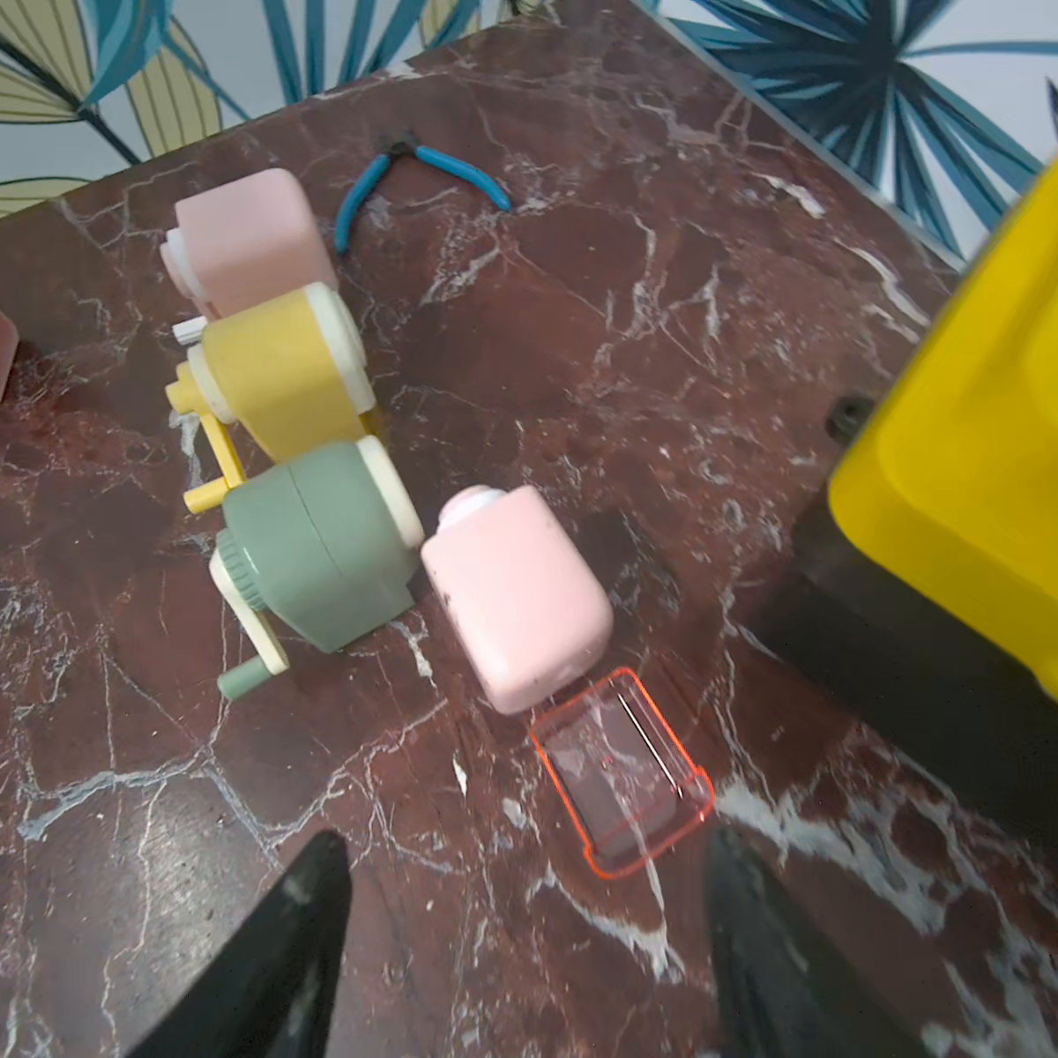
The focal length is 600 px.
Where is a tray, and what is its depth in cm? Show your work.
Location: (624, 770)
Opposite edges: (565, 806), (679, 739)
Size in pixels = sqrt((679 - 565)^2 + (806 - 739)^2) = 132 px
Real size: about 5.8 cm
Distance from the camera = focal length * real size / size in pixels = 600 * 5.8 / 132 = 26.4 cm
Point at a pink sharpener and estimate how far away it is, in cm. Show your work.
Location: (514, 595)
Opposite edges: (450, 622), (582, 556)
Size in pixels = sqrt((582 - 450)^2 + (622 - 556)^2) = 148 px
Real size: about 5.4 cm
Distance from the camera = focal length * real size / size in pixels = 600 * 5.4 / 148 = 21.9 cm
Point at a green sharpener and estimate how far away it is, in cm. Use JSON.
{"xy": [314, 550], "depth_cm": 22.6}
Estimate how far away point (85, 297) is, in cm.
38.6
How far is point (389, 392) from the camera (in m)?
0.351
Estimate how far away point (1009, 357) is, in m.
0.140
